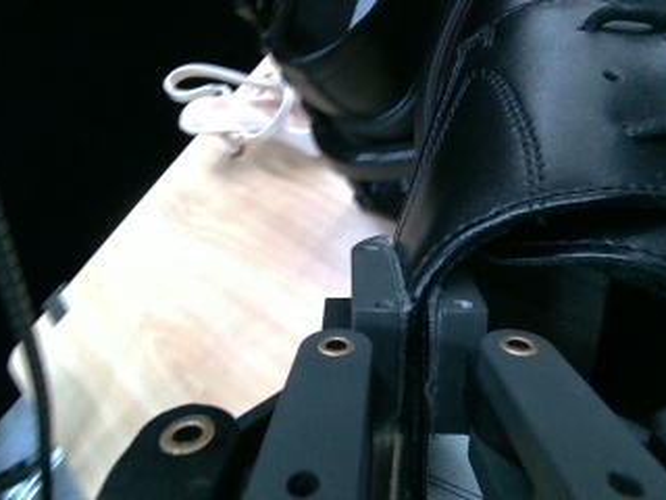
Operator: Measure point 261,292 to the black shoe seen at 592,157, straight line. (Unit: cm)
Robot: 35.5 cm
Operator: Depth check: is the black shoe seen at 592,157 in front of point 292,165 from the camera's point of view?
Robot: yes
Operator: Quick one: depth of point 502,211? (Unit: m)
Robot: 0.082 m
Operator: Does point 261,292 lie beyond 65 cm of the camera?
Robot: no
